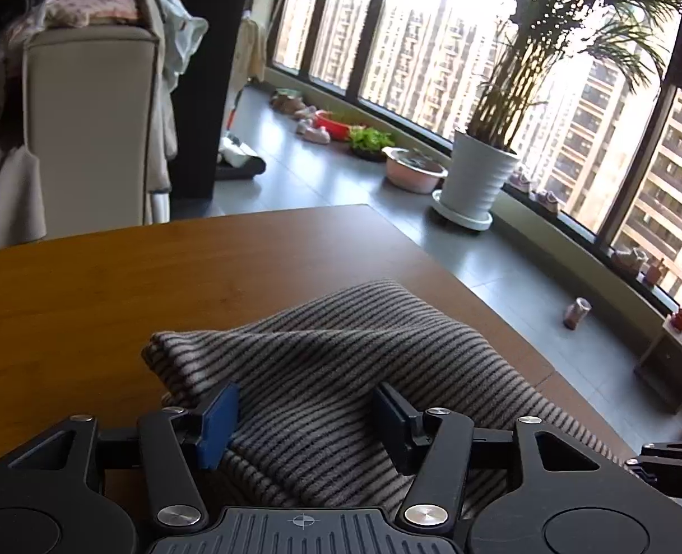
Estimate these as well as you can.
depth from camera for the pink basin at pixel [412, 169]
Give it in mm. Around 2063 mm.
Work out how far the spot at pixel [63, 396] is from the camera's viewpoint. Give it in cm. Around 17.3 cm.
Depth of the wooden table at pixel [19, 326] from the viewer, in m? Around 0.195 m.
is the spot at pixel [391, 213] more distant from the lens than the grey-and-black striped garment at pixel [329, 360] Yes.
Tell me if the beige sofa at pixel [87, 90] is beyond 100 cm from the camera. No.
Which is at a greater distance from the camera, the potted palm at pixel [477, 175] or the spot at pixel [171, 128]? The potted palm at pixel [477, 175].
